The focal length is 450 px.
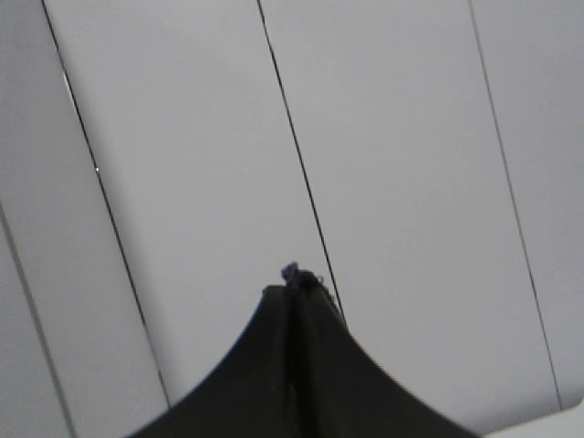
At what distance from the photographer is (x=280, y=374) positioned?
77 mm

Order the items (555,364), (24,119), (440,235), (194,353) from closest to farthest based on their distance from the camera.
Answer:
(24,119) → (194,353) → (440,235) → (555,364)

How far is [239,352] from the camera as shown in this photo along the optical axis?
8.4cm

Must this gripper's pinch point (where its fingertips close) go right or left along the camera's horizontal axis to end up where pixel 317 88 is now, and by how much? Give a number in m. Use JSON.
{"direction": "right", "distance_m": 0.045}

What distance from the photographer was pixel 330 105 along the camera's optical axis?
0.760 m

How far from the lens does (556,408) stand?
3.030ft

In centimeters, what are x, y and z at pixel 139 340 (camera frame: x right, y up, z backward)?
(-24.5, -23.0, -73.6)

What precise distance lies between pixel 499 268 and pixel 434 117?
320mm

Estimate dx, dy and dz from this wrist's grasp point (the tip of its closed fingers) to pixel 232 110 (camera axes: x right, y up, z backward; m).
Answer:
(-0.094, 0.174, -0.608)

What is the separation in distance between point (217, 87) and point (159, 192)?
19.2 centimetres

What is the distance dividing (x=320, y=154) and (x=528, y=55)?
1.403 feet

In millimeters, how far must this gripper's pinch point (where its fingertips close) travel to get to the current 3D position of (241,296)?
661

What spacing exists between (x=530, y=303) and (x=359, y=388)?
953 millimetres

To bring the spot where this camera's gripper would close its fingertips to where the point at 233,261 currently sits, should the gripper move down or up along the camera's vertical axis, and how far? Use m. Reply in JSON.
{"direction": "down", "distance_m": 0.073}

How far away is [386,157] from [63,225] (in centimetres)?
53.7

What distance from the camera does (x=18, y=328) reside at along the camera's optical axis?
61.9 cm

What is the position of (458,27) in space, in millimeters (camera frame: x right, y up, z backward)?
(291, 296, -786)

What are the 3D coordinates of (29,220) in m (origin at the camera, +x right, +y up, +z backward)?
(-0.393, -0.032, -0.685)

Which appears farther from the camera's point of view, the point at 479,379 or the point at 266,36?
the point at 479,379

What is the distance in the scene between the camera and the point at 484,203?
2.759 feet

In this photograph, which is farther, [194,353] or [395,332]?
[395,332]

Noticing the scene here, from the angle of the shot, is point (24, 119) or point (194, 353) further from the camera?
point (194, 353)

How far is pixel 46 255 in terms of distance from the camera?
2.277ft

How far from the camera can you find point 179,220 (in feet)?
2.404

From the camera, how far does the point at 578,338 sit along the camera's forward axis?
3.035 ft

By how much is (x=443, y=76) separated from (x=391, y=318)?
44.4 centimetres

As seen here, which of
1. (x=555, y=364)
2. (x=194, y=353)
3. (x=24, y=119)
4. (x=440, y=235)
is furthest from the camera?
(x=555, y=364)
